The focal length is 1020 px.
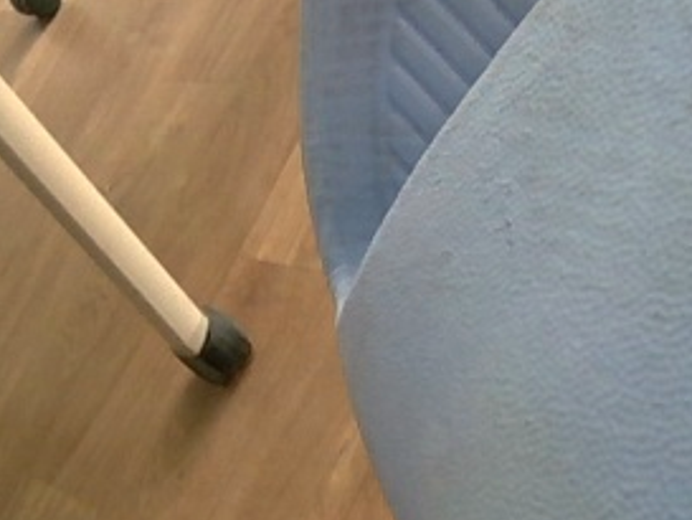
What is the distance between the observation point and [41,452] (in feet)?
2.777

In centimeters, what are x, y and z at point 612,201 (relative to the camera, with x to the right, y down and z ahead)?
(1.8, -0.4, 6.8)

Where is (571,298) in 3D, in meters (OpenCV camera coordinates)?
(0.015, 0.003, 0.068)

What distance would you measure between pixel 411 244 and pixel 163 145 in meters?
0.930

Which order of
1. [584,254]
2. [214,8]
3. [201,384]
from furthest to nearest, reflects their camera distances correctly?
[214,8] > [201,384] > [584,254]

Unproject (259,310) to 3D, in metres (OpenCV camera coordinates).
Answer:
(-0.067, 0.041, 0.802)

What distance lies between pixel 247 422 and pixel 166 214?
10.18 inches

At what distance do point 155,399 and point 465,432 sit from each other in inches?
29.92

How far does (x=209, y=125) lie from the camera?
971mm

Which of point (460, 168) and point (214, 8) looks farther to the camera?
point (214, 8)

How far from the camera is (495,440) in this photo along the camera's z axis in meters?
0.071

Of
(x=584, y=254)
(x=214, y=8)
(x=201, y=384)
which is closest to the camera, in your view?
(x=584, y=254)

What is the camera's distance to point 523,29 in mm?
77

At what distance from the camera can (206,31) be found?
3.490 feet

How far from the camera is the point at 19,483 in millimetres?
840

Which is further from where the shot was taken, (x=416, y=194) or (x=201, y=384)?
(x=201, y=384)

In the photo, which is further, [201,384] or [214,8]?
[214,8]

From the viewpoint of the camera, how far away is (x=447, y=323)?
0.253ft

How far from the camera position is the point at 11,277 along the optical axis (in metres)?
1.010

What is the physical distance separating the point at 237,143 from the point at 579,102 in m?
0.873

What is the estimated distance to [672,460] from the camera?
6.2 cm

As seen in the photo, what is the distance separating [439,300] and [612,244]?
0.016 metres
